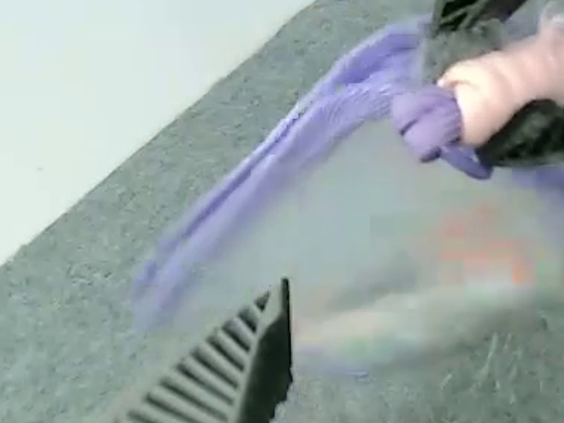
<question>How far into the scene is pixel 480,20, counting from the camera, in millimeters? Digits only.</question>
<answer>125</answer>
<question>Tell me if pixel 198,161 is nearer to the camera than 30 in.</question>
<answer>yes</answer>
